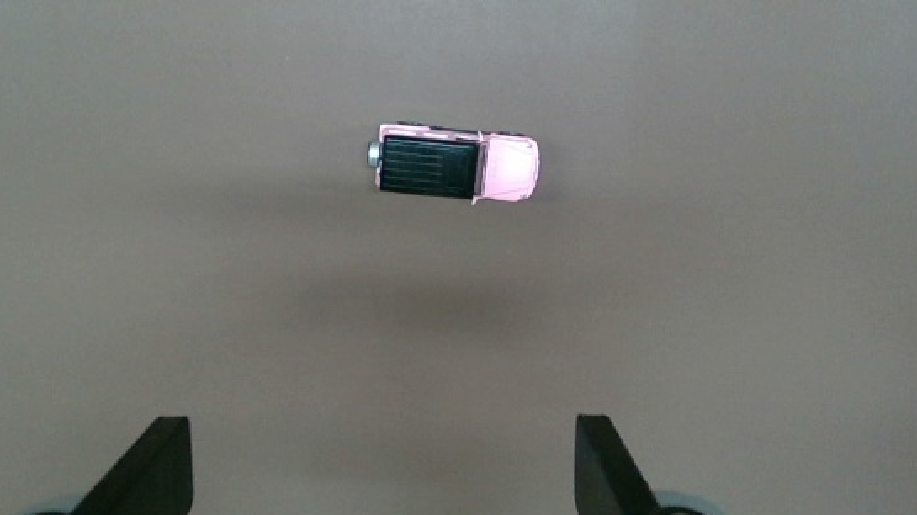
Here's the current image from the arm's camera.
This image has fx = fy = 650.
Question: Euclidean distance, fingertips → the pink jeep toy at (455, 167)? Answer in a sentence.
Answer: From the end effector fingertips to the pink jeep toy at (455, 167) it is 12.9 inches.

